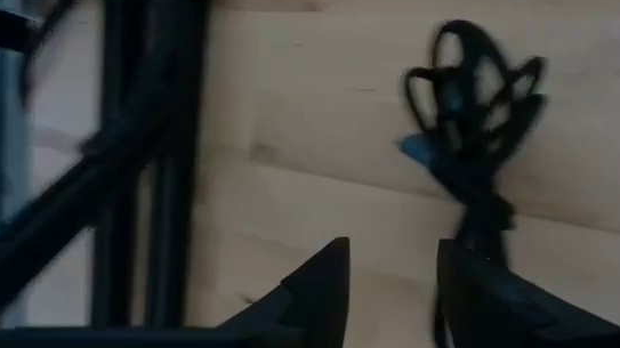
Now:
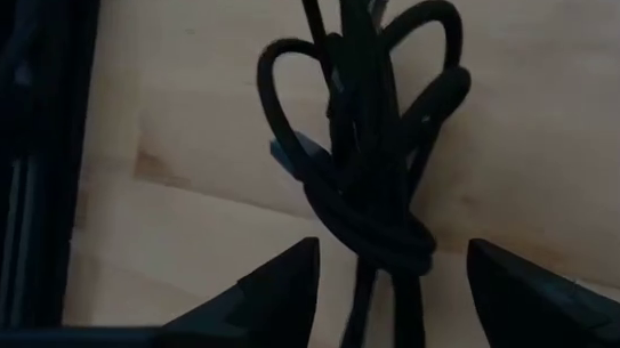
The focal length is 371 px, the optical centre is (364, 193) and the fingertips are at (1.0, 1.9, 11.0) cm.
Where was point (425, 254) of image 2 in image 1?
[506, 217]
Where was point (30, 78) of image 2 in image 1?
[168, 86]
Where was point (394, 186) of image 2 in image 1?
[492, 173]
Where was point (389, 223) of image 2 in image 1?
[487, 197]
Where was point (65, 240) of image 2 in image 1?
[190, 212]
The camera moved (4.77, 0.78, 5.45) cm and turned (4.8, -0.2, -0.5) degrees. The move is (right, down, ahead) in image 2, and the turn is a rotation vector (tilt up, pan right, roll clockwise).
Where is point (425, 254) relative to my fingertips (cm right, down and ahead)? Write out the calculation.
Same point in image 1: (506, 217)
Lens distortion: small
With the camera's turn undone = (506, 217) rotated by (-4.8, 0.2, 0.5) degrees = (508, 250)
Shift in x = 508 − 425 = 83 px
Pixels from centre = 508 − 364 = 144 px
Depth = (focal length × move right − pixels from centre × move ahead) / shift = (371 × 4.77 − 144 × 5.45) / 83 = (1769.67 − 784.8) / 83 = 984.87 / 83 = 11.9 cm
Right of the camera = (x − centre x) × depth / focal length = (425 − 364) × 11.9 / 371 = 2.0 cm
Down from the camera = (y − centre y) × depth / focal length = (254 − 193) × 11.9 / 371 = 2.0 cm
Offset = (right, down, depth) − fingertips = (2.0, 2.0, 11.9) − (1.0, 1.9, 11.0) = (1.0, 0.1, 0.9) cm
Between the fingers? maybe
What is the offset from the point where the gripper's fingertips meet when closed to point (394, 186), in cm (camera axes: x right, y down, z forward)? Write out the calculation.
Same point in image 1: (492, 173)
Lens distortion: small
With the camera's turn undone = (492, 173) rotated by (-4.8, 0.2, 0.5) degrees = (493, 205)
Shift in x = 493 − 394 = 99 px
Pixels from centre = 493 − 364 = 129 px
Depth = (focal length × move right − pixels from centre × move ahead) / shift = (371 × 4.77 − 129 × 5.45) / 99 = (1769.67 − 703.05) / 99 = 1066.62 / 99 = 10.8 cm
Right of the camera = (x − centre x) × depth / focal length = (394 − 364) × 10.8 / 371 = 0.9 cm
Down from the camera = (y − centre y) × depth / focal length = (186 − 193) × 10.8 / 371 = -0.2 cm
Offset = (right, down, depth) − fingertips = (0.9, -0.2, 10.8) − (1.0, 1.9, 11.0) = (-0.1, -2.1, -0.2) cm
Between the fingers? no
